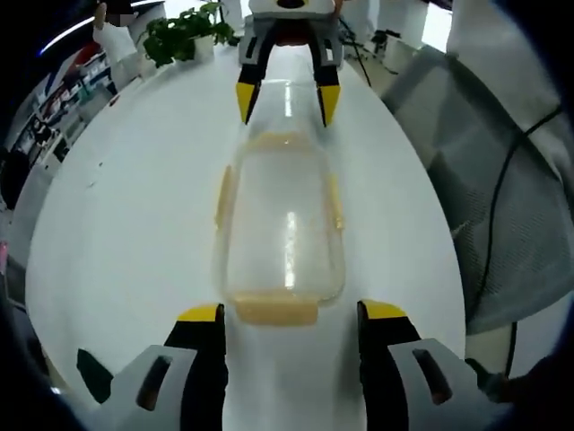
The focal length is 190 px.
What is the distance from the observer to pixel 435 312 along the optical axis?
13.0cm

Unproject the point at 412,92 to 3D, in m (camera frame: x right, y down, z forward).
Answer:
(0.232, -0.237, 0.252)

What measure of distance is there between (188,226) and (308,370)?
0.174 metres

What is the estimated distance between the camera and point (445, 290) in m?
0.139

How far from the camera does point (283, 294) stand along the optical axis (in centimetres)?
14.5

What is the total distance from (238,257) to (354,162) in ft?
0.551

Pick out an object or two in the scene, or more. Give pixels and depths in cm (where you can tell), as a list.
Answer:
- white table (134, 206): 18.7 cm
- clear container (282, 224)

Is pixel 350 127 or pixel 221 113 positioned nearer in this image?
pixel 350 127

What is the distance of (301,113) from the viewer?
264 mm

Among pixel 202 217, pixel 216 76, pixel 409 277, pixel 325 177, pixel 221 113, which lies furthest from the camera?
pixel 216 76

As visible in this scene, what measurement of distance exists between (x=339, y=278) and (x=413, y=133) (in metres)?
0.293

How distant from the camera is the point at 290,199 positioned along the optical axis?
187 mm

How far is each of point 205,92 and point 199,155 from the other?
230 mm

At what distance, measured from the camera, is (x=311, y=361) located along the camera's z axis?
0.390 ft

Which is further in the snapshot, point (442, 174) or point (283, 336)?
point (442, 174)

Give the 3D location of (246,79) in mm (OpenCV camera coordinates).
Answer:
(-48, -146, 160)

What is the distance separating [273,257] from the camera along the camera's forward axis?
0.526ft

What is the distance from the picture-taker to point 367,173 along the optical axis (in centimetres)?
20.6
